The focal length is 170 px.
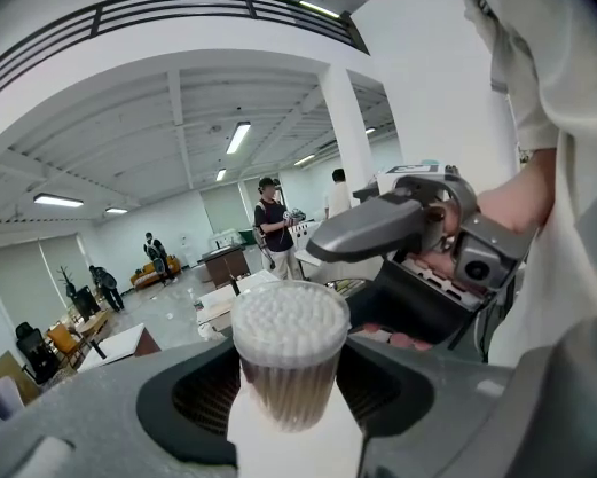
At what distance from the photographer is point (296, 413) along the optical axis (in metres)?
0.07

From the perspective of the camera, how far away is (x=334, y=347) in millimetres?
65

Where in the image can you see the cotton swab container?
(289,352)

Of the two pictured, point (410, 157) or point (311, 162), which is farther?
point (311, 162)

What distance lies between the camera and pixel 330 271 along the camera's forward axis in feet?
3.52

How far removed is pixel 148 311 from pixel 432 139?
5818 mm

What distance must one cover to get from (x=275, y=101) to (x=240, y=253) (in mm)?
2799

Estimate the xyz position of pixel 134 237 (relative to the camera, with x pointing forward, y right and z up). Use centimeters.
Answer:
(442.4, -542.1, 14.0)

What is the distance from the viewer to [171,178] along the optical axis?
3967mm

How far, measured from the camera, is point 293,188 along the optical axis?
5.52 meters

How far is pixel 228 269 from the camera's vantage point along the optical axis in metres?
3.25

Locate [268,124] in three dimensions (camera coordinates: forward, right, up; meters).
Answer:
(3.183, -0.581, 2.343)

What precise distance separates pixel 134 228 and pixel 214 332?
6637 millimetres

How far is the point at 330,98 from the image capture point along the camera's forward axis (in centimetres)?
161.0

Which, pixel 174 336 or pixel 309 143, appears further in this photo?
pixel 309 143

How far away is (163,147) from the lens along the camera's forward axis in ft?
7.99

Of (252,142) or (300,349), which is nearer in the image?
(300,349)

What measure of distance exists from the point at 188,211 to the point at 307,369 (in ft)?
20.69
